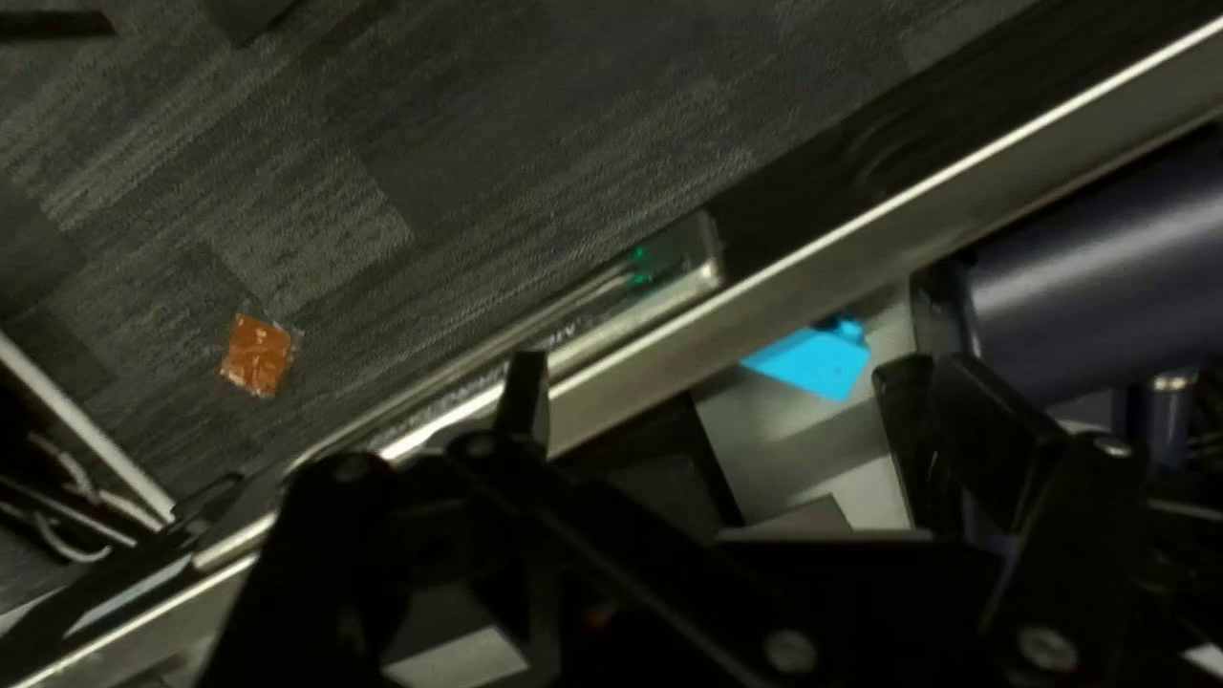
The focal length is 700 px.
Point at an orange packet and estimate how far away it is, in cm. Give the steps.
Position in the image: (257, 353)
Endpoints: (228, 346), (288, 367)
Span in the image = √((288 - 228)² + (367 - 346)²) = 64 px
Actual span ≈ 11.6 cm
Depth = focal length × actual span / span in the image = 700 × 11.6 / 64 = 126.9 cm
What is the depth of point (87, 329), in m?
1.314
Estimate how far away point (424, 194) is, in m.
1.159
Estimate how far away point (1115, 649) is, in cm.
6.8
